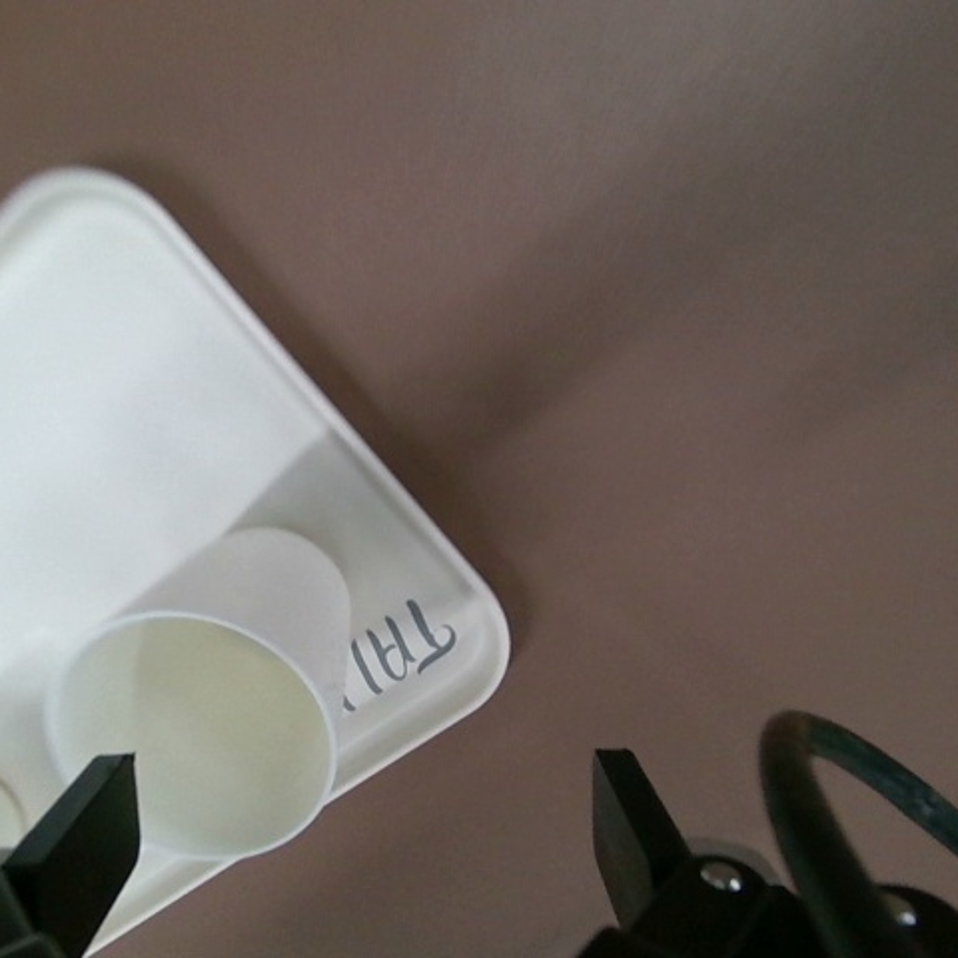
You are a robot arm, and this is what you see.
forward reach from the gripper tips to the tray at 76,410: 0.11 metres
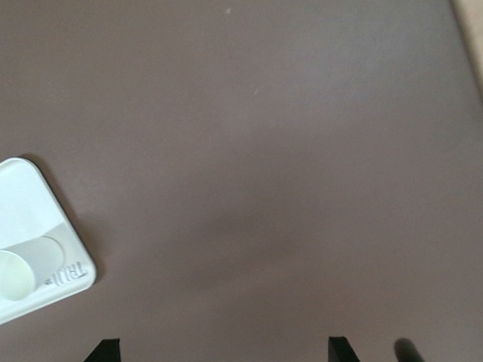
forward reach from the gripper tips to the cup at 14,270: 0.32 metres
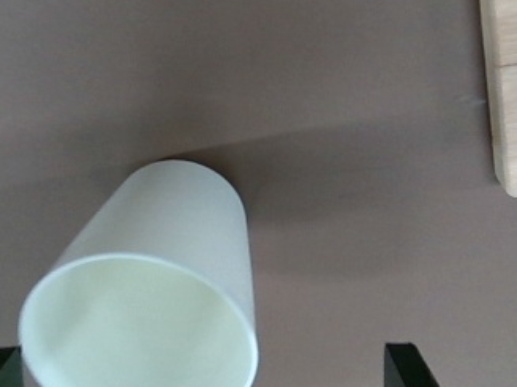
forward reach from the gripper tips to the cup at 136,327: 0.06 metres
